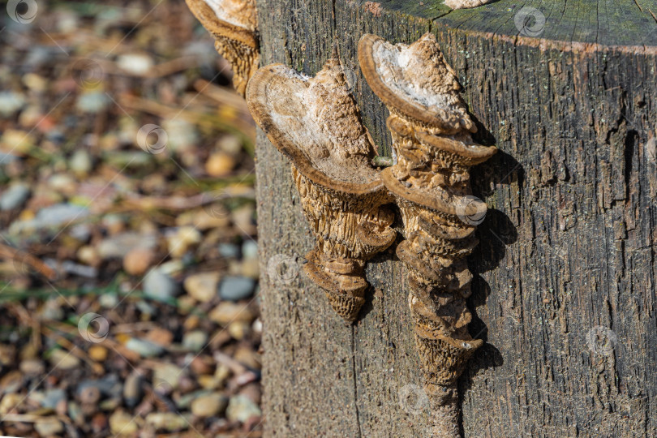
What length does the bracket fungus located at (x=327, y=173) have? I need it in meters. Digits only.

0.084

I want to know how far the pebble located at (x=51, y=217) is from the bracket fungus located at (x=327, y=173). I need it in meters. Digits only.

0.328

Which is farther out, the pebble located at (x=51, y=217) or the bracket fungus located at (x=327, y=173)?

pebble

